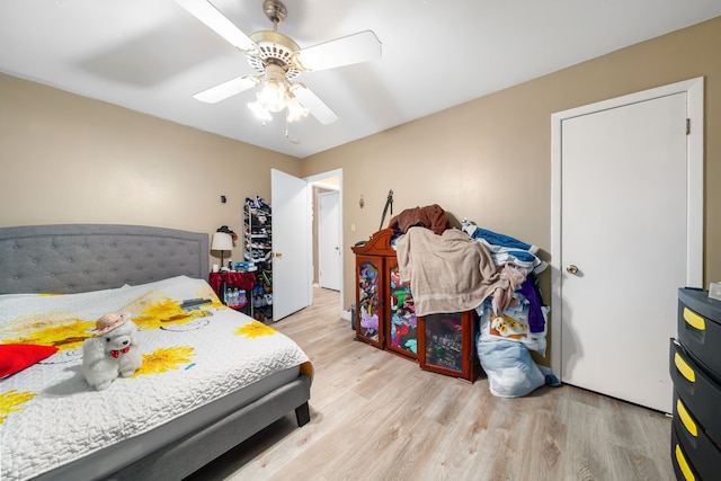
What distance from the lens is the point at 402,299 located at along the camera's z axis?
7.45ft

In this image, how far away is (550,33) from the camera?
1.48 meters

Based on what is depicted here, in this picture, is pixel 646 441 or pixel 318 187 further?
pixel 318 187

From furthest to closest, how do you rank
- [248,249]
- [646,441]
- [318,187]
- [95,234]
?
[318,187] > [248,249] > [95,234] > [646,441]

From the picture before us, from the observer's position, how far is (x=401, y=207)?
2.72 m

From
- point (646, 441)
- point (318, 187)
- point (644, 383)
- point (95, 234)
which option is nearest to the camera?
point (646, 441)

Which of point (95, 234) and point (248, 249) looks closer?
point (95, 234)

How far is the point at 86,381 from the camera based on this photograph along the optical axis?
3.40ft

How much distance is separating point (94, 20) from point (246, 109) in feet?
3.46

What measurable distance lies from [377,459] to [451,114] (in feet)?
9.00

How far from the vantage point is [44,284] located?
1902 millimetres

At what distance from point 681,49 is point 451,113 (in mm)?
1393

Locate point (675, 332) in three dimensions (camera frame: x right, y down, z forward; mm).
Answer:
(2000, 587, 1512)

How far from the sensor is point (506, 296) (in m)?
1.67

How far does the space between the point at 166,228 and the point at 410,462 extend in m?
2.97

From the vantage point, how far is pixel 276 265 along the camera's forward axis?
10.3 feet

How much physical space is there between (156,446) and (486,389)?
1993 mm

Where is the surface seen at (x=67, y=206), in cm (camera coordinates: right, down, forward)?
(-254, -29, 206)

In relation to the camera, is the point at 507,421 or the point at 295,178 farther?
the point at 295,178

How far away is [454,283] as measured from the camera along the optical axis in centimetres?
186

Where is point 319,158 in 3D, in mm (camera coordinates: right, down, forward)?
(-620, -1240, 3590)

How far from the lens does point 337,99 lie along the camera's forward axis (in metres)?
2.17

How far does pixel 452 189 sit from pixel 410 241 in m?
0.73
